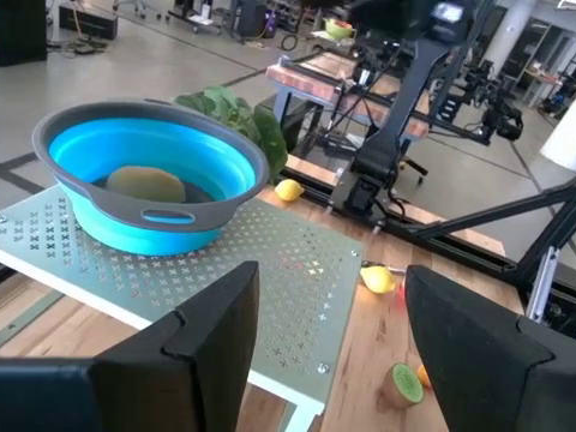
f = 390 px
**If the two vertical halves of the frame changed places, would the blue bowl located at <100, 137> be found to the left of the centre line?**
no

**With the least rotation, the arm should get the blue bowl located at <100, 137> off the edge of the image. Should the camera yaw left or right?**
right

